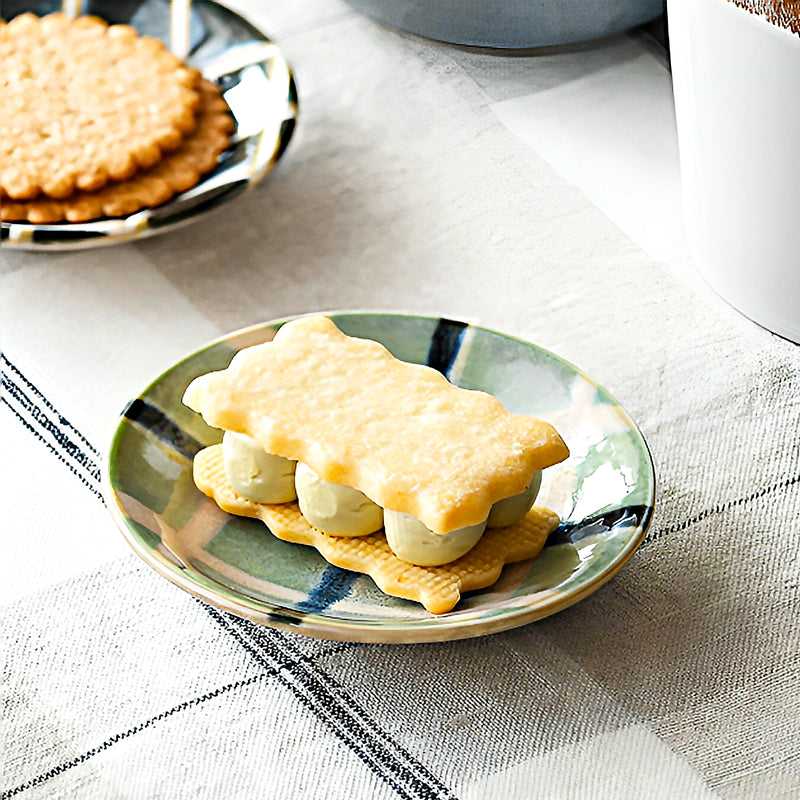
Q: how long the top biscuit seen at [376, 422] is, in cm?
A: 8.9
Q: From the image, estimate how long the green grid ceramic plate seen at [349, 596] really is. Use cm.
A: 13.4
